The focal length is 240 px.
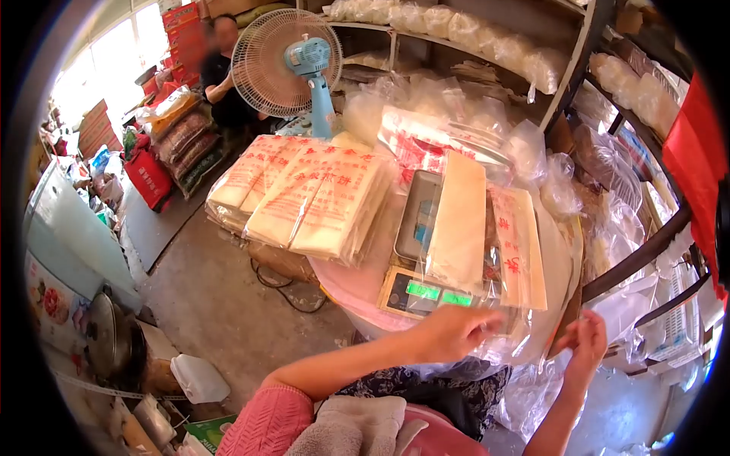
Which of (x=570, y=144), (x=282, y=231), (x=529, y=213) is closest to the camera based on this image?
(x=282, y=231)

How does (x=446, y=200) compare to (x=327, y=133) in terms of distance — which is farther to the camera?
(x=327, y=133)

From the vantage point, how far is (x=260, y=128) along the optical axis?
1.418 m

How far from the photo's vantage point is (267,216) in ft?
1.427

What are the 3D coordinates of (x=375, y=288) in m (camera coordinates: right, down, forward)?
(-0.007, 0.124, 0.506)

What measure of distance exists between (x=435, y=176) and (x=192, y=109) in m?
1.570

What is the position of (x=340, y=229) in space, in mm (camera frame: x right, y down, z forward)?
(-66, -4, 410)

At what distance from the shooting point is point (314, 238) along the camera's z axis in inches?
16.15

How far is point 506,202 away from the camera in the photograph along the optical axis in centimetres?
48.8

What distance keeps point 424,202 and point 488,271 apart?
19.9 centimetres

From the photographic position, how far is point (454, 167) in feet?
1.617

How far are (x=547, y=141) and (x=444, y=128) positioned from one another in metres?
0.849

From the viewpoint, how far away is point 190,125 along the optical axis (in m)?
1.015

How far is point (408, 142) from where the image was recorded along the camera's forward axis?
2.247 feet

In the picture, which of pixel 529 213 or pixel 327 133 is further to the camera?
pixel 327 133

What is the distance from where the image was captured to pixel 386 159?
0.582 m

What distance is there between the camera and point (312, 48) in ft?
1.622

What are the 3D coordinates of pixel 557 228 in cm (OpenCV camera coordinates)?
(59.4, -1.3, 61.5)

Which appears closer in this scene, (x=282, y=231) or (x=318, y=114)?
(x=282, y=231)

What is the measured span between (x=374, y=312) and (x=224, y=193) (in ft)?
1.469

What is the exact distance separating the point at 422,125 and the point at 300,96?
43.7cm

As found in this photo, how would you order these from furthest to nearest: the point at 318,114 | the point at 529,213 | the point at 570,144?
the point at 570,144 → the point at 318,114 → the point at 529,213

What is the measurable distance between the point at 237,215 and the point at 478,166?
0.677 meters
